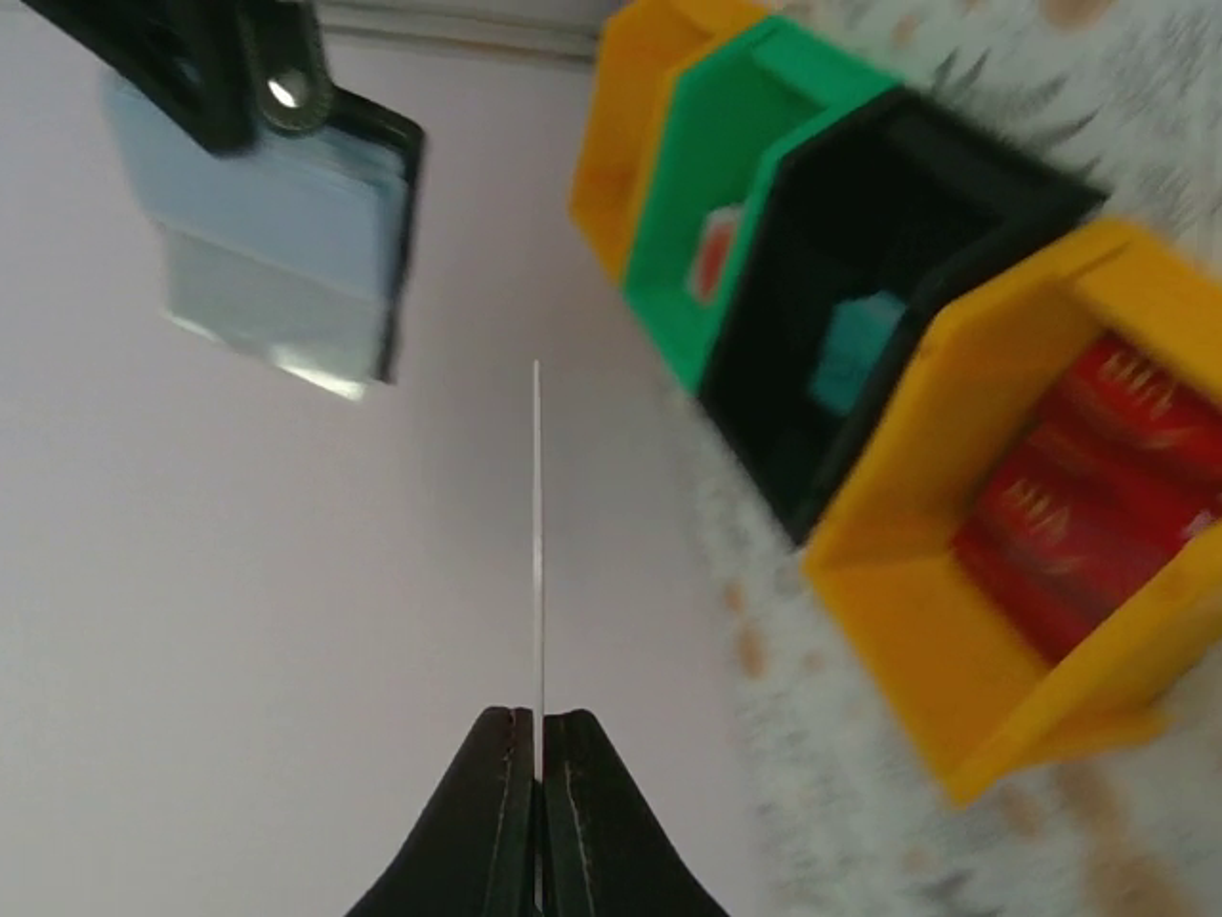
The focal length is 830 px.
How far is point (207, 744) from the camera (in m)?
0.482
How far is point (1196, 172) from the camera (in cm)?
28.4
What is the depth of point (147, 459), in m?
0.533
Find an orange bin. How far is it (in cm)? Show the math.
Pixel: (1110, 285)
Opposite edges: (965, 297), (1195, 660)
Size in pixels = √((1195 − 965)² + (660 − 297)²) = 430 px
True size ≈ 14.7 cm
Distance from the camera = focal length × true size ÷ size in pixels = 830 × 14.7 ÷ 430 = 28.4 cm
